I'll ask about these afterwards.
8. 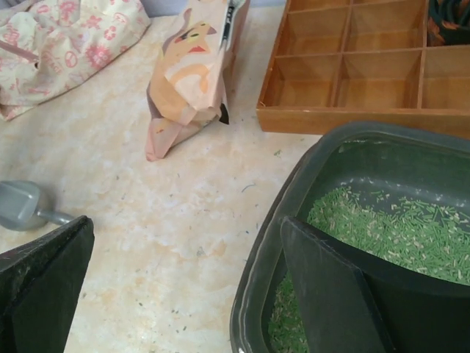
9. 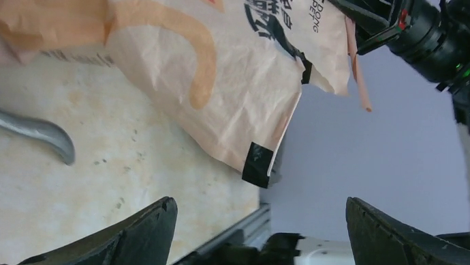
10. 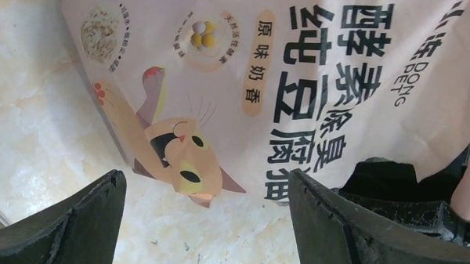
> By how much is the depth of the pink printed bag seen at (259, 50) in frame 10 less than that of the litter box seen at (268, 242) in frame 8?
82 millimeters
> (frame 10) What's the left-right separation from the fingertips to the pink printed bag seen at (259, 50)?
26 millimeters right
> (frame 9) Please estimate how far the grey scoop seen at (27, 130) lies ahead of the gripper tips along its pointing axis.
77 millimeters
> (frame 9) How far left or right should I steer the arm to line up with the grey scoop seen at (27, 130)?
173 millimeters left
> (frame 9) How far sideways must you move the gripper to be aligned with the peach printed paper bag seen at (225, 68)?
20 millimeters left
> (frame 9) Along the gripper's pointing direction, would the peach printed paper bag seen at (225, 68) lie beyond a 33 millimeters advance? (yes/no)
yes
